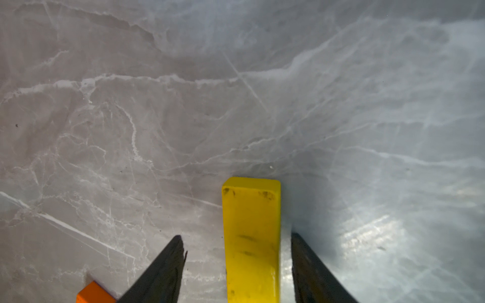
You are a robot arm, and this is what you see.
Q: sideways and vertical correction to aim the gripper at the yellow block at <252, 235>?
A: 0.7 cm to the right and 1.0 cm up, then it's aligned.
